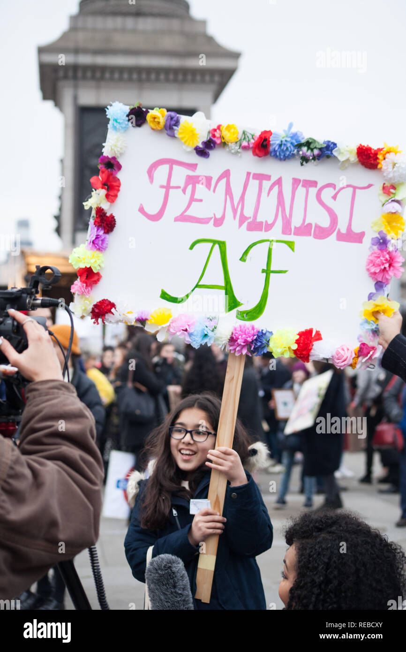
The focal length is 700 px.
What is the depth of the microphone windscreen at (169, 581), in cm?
188.0
